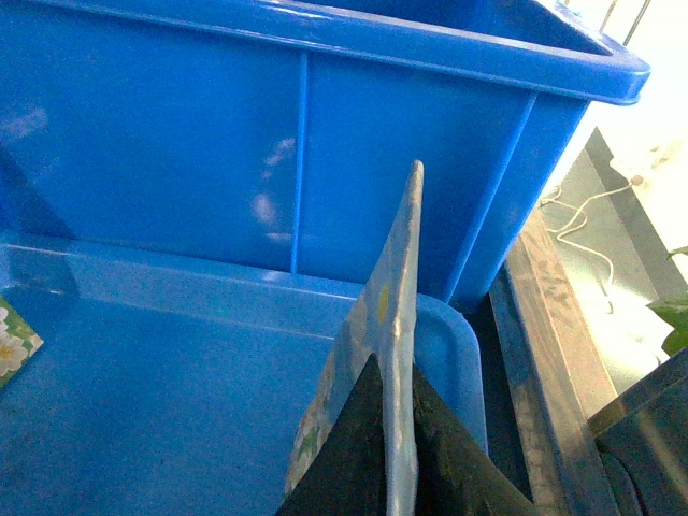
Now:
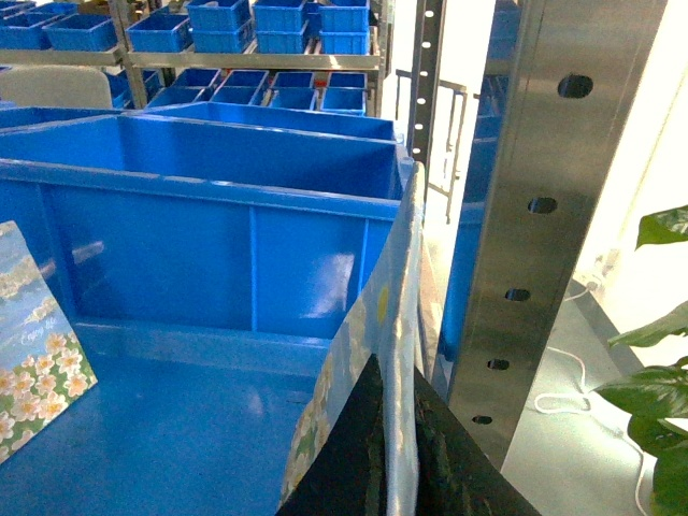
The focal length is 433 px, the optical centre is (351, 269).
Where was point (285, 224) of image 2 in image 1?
[367, 87]
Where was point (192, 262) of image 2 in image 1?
[186, 154]
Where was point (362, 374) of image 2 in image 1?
on the gripper
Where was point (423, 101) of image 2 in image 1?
out of view
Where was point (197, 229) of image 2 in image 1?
[192, 90]
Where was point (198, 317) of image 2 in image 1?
[200, 243]
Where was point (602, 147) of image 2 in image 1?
out of view
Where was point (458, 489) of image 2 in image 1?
on the gripper
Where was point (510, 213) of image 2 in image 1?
out of view
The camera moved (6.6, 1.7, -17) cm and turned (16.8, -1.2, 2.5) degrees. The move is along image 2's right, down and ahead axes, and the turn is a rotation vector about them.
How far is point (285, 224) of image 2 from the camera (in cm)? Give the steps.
In image 1: (367, 87)
Lens distortion: small
Without the rotation = (367, 87) rotated by (-16.8, 1.2, -2.5) degrees = (370, 223)
Disparity in x = 370 - 285 = 85 px
Pixels from centre = 370 - 351 = 19 px
Depth = (focal length · move right - pixels from centre · move ahead) / disparity = (433 · 6.6 - 19 · (-17)) / 85 = (2857.8 - (-323)) / 85 = 3180.8 / 85 = 37.4 cm
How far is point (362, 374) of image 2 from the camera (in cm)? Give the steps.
In image 1: it moves with the camera, so can't triangulate
Estimated depth ≈ 8.6 cm
